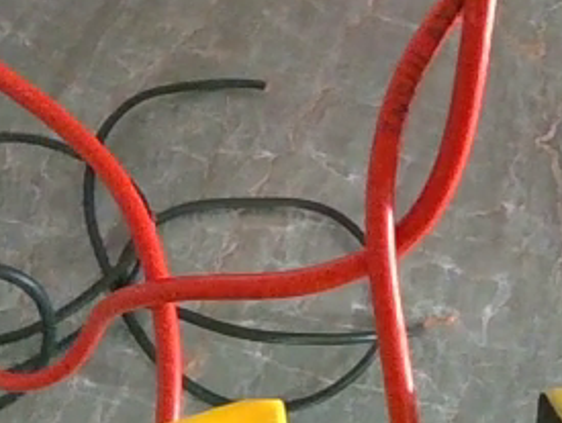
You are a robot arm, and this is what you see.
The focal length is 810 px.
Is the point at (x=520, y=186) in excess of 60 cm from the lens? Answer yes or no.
no
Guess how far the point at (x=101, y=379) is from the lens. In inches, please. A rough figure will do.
10 in
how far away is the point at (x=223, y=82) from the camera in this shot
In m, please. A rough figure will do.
0.30 m
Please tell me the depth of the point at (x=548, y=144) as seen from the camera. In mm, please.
306 mm
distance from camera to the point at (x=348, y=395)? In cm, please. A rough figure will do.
25 cm
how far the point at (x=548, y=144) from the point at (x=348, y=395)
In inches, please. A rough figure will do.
5 in
